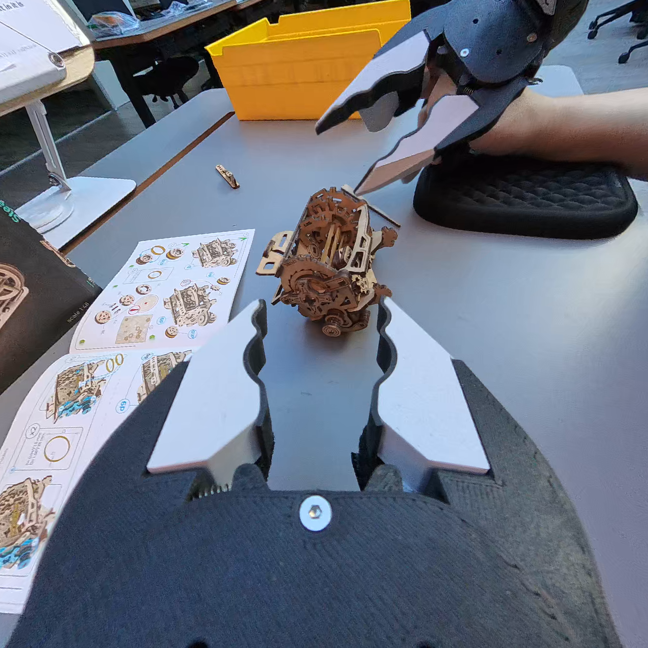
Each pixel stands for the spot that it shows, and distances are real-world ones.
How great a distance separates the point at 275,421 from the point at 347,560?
0.142 metres

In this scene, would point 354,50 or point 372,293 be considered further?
point 354,50

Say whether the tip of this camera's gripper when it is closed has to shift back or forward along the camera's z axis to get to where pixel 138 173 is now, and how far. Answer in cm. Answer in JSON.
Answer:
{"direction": "forward", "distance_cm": 28.4}

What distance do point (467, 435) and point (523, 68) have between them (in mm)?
258

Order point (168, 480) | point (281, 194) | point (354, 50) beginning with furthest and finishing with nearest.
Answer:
point (354, 50) → point (281, 194) → point (168, 480)

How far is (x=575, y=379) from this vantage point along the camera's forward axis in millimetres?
170

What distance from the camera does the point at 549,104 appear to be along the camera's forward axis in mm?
242

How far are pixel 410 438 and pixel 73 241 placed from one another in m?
0.458

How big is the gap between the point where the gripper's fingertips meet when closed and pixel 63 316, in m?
0.250

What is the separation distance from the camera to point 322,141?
41.7cm

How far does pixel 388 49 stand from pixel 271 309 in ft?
0.743

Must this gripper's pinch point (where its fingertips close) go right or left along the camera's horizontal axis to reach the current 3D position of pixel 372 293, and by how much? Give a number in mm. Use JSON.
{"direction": "right", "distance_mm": 33}

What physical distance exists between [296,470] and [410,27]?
330mm

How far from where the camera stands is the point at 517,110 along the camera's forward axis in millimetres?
241

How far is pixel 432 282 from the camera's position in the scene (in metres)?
0.229

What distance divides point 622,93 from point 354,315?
320 mm

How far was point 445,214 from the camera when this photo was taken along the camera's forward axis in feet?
0.856

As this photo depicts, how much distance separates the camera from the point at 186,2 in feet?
7.545

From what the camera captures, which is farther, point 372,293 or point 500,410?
point 372,293

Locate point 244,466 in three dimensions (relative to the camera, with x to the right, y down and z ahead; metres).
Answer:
(-0.018, 0.032, 0.061)

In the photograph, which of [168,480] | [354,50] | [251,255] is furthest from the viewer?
[354,50]

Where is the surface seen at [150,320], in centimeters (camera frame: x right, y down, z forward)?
(-15.2, -0.3, 23.7)

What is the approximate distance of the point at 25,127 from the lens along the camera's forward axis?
3.426 metres

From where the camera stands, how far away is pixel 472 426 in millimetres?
70

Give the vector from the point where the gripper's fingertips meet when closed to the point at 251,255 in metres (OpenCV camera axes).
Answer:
(-0.074, -0.056, 0.127)

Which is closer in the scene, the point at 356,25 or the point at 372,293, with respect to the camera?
the point at 372,293

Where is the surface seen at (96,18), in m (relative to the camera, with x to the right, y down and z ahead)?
(-1.389, -1.862, 1.656)
